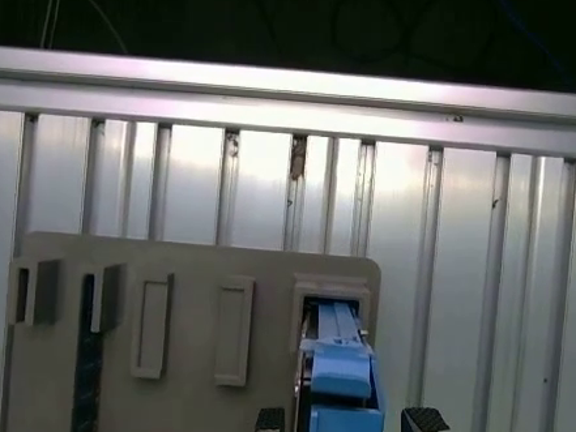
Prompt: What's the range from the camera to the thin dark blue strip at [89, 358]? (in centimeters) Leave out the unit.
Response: 28.7

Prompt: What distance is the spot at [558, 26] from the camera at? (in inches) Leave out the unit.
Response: 43.4

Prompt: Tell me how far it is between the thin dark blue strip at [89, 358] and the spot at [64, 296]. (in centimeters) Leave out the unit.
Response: 4.0

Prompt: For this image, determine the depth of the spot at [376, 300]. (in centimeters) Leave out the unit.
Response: 29.8

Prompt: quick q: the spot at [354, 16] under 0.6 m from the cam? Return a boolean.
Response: False

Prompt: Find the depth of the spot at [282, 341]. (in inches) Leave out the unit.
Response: 11.6

